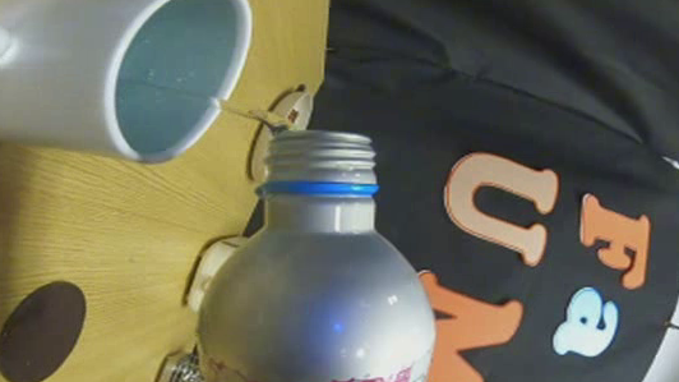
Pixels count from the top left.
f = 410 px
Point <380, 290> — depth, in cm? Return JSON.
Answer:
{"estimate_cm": 10}
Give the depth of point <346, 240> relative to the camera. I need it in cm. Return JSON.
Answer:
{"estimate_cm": 10}
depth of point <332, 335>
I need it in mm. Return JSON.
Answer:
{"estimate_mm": 86}
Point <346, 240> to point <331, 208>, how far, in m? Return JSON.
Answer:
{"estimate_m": 0.01}
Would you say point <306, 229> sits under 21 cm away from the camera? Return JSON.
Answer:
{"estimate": true}
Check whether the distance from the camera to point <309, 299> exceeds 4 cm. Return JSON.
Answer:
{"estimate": true}
